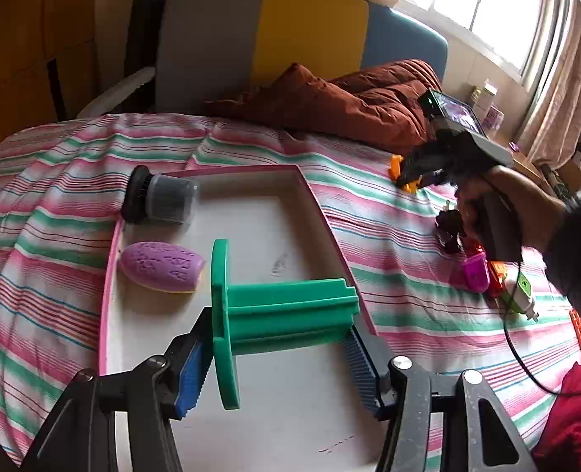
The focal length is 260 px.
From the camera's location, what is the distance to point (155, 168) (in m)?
0.296

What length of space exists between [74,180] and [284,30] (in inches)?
31.93

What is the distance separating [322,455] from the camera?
5.04 inches

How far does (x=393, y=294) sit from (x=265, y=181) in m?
0.182

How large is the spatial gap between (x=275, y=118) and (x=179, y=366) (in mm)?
392

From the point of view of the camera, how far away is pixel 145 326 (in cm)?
16.8

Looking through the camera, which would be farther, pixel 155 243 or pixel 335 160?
pixel 335 160

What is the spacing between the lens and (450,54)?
88.8cm

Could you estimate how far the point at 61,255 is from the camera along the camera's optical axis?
0.192 m

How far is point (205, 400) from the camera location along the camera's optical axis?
14.4 centimetres

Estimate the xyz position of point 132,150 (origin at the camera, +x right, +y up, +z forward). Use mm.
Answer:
(-235, 130, 318)

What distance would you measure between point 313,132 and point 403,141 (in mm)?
169

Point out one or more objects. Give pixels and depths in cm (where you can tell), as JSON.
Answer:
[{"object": "pink-rimmed white tray", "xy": [306, 193], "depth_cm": 26.4}, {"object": "red cloth", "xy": [572, 423]}, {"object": "dark capped jar", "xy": [163, 201], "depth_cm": 21.2}, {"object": "green plastic spool", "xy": [280, 315], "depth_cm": 9.4}, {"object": "green-and-white plug", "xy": [520, 292]}]

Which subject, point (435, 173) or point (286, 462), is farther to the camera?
point (435, 173)

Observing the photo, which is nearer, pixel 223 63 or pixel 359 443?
pixel 359 443

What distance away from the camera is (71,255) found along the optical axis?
19.5cm

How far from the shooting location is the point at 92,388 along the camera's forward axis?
50 millimetres

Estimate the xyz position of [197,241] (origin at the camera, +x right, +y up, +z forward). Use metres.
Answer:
(-0.087, -0.005, 0.230)
